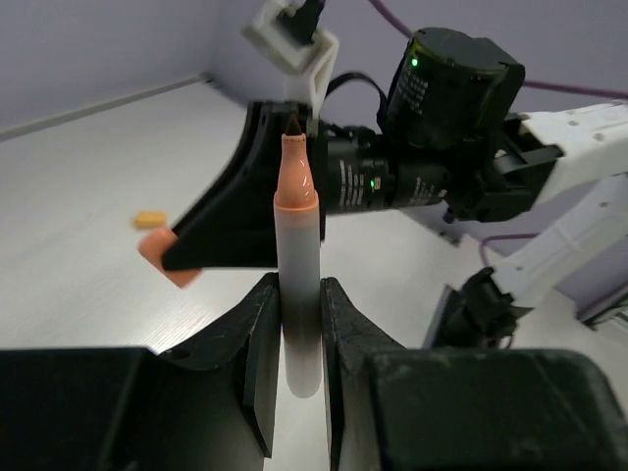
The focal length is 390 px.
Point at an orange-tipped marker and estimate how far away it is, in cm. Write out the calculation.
Pixel: (297, 230)
Edges: (277, 257), (318, 255)
Size in the image = sqrt((318 - 277)^2 + (257 - 255)^2) = 41 px
Real size ≈ 1.4 cm
Distance from the camera = focal length * real size / size in the image = 390 * 1.4 / 41 = 13.3 cm
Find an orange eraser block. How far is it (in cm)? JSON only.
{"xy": [147, 220], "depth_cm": 55.6}
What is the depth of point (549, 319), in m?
0.754
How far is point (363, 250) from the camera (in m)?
0.702
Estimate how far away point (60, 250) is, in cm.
49.0
